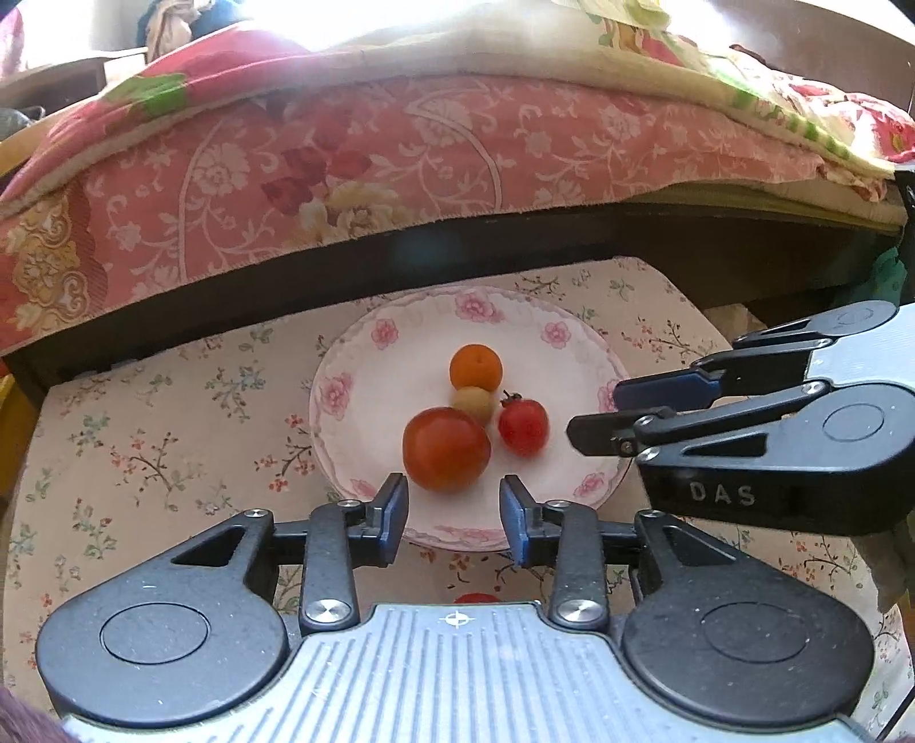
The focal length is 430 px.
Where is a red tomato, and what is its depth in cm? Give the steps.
Pixel: (522, 422)
Edges: (518, 455), (528, 399)
Span in pixels = √((528 - 518)² + (455 - 399)²) = 57 px
True span ≈ 3.0 cm
Distance from the camera = focal length × true span / span in pixels = 430 × 3.0 / 57 = 22.6 cm
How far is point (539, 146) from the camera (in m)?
0.303
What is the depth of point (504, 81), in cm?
28.0
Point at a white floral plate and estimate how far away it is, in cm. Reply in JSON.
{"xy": [382, 372], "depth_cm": 26.7}
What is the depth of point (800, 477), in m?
0.071
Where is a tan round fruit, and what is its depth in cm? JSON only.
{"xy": [474, 395], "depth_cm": 24.7}
